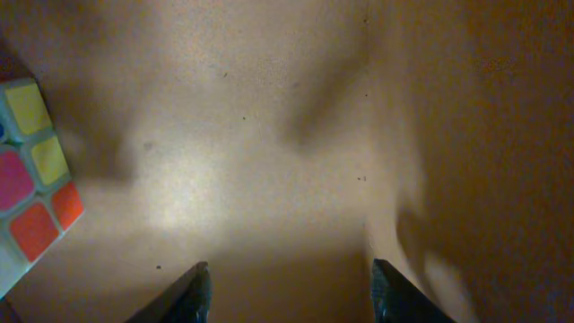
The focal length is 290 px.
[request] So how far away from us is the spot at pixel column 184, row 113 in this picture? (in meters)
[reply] Roughly 0.113 m from the viewpoint.
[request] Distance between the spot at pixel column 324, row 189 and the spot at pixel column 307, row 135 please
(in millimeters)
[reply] Just about 29 mm.
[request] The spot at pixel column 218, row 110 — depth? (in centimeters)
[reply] 11.4 cm, roughly.
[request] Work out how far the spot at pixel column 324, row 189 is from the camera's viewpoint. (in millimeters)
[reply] Its depth is about 135 mm.
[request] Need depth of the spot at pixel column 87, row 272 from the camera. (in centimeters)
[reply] Its depth is about 14.2 cm.
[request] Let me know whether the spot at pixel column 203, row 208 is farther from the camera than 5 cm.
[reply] Yes
